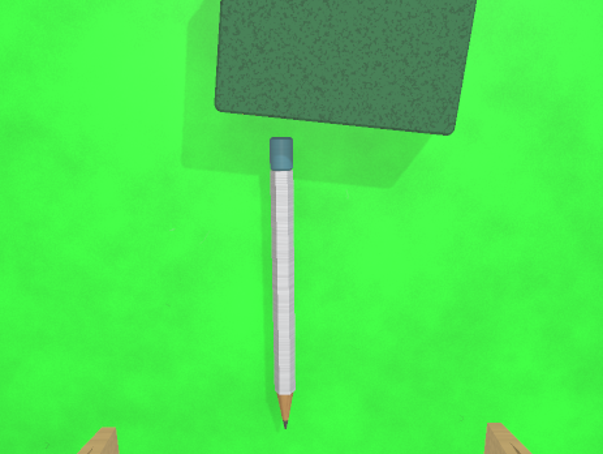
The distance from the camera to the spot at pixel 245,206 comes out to 24.0 cm.
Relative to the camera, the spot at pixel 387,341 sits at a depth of 25.6 cm.
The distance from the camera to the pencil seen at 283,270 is 23.7 cm.
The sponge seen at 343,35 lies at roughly 20.0 cm from the camera.
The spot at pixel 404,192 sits 24.0 cm from the camera.
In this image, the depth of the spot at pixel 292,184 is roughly 23.2 cm.
